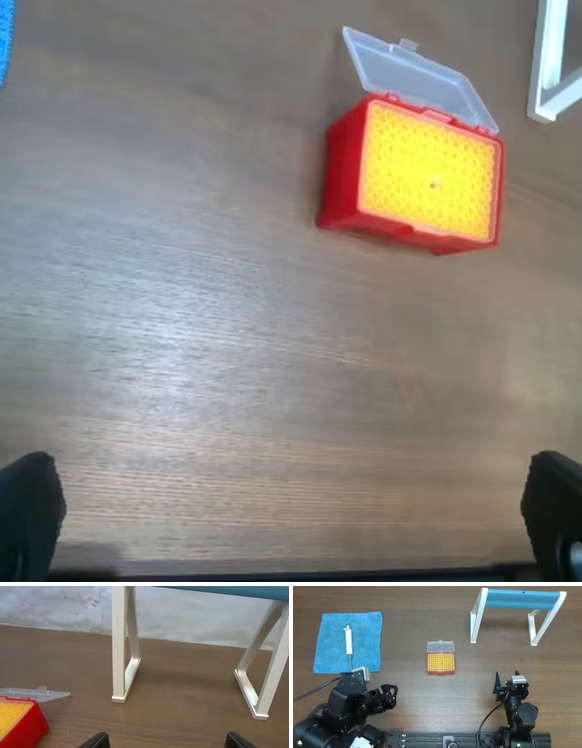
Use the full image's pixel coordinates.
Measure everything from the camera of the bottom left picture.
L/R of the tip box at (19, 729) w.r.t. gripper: left
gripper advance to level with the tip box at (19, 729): 0.092 m
